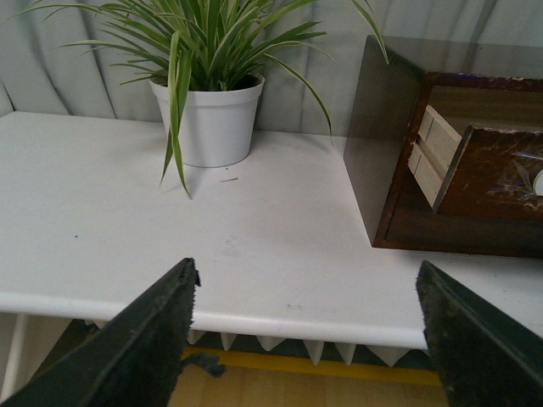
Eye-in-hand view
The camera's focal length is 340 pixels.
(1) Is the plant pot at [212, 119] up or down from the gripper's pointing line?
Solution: down
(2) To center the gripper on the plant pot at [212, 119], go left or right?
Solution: left
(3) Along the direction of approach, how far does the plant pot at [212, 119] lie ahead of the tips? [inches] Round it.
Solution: about 17 inches
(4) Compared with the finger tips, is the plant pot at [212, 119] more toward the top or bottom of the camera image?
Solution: top
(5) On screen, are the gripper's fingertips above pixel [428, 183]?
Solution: no
